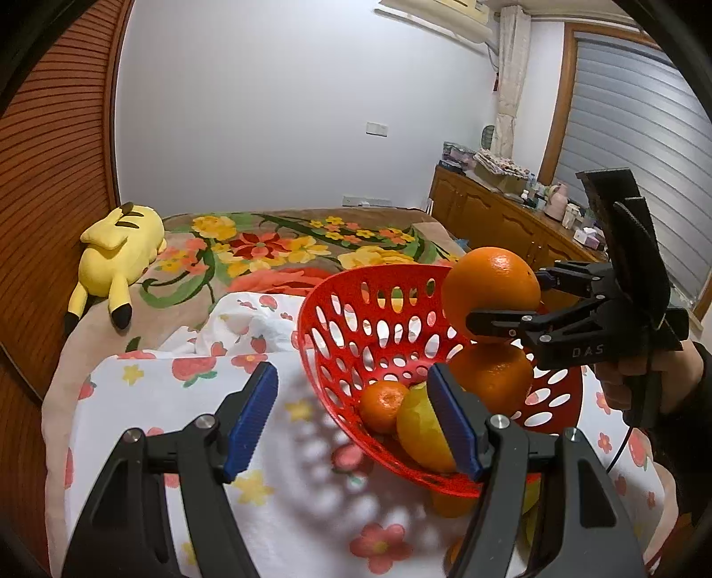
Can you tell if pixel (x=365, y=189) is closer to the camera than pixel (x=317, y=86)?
No.
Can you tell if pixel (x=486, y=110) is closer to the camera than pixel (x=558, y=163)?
No.
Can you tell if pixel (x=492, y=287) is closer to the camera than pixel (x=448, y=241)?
Yes.
